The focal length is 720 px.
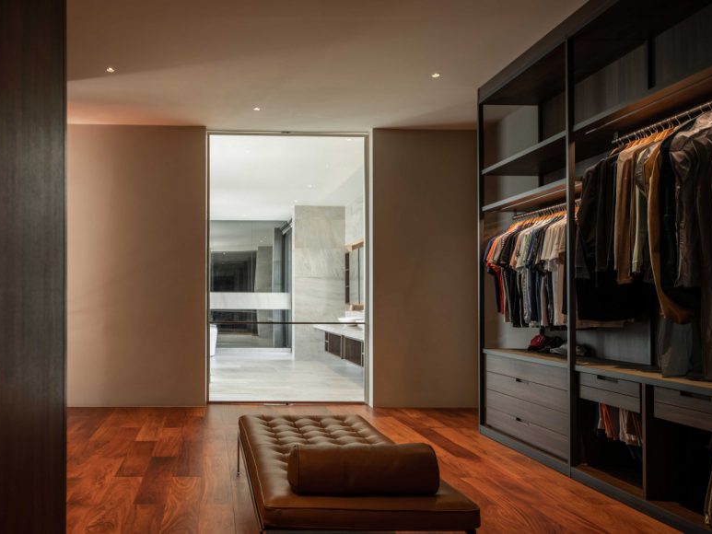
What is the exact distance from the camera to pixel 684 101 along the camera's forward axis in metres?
3.62

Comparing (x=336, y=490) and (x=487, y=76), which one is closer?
(x=336, y=490)

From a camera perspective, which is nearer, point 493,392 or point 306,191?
point 493,392

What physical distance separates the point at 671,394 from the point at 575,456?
1.00 meters

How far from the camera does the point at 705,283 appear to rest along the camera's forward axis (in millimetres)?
3146

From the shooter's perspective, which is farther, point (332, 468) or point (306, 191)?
point (306, 191)

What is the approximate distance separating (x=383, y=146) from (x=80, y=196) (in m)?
2.92

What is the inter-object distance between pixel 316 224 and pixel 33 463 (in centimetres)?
554

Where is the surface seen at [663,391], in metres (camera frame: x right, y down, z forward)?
(1.44, 0.58, 3.37)

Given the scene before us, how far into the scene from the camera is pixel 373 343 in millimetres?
6933

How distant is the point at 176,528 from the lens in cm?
314

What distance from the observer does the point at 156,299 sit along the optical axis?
22.4ft

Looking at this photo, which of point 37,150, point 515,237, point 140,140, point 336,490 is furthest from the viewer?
point 140,140

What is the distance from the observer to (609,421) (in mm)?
3992

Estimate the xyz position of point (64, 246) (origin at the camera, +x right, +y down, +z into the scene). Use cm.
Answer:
(-84, -6, 208)

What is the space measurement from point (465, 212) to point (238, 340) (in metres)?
2.56

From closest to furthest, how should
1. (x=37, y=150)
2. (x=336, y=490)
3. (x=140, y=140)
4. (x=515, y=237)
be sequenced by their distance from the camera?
1. (x=37, y=150)
2. (x=336, y=490)
3. (x=515, y=237)
4. (x=140, y=140)

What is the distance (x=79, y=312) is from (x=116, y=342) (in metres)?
0.45

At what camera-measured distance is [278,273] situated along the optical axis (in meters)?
7.21

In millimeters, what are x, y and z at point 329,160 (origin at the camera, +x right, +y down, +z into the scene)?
(-268, -1070, 7279)

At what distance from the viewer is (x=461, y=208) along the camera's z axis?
23.3 feet

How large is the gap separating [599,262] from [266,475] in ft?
7.25

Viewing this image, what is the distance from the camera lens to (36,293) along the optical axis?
6.00 feet
